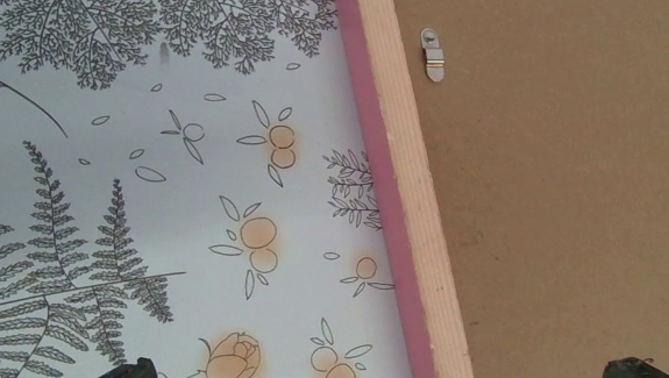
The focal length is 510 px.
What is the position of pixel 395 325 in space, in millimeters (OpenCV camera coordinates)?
(24, 52, 191)

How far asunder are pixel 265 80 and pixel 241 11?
0.093 feet

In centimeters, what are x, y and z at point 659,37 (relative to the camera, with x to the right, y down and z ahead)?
(16.7, -7.8, 24.9)

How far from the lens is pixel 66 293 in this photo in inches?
6.29

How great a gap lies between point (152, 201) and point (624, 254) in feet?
0.651

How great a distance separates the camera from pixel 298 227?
18.7 centimetres

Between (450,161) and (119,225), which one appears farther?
(450,161)

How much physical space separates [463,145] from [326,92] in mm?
61

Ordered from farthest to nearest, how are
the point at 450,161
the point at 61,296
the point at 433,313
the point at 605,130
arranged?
the point at 605,130, the point at 450,161, the point at 433,313, the point at 61,296

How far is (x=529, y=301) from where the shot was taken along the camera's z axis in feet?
0.667

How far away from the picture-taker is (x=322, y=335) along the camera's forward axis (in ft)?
0.596

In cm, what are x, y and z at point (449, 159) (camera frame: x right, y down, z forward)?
(4.8, -1.2, 20.4)

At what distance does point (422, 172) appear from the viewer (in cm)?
19.1

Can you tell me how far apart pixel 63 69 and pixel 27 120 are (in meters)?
0.020

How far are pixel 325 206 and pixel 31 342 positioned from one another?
102mm

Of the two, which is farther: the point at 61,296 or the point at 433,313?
the point at 433,313

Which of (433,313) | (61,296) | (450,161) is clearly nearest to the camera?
(61,296)

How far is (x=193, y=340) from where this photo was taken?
6.62 inches

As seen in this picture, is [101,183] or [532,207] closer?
[101,183]

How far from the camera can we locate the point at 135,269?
0.548 feet

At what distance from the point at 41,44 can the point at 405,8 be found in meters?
0.136

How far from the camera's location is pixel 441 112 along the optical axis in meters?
0.208

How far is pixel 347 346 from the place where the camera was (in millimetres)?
184
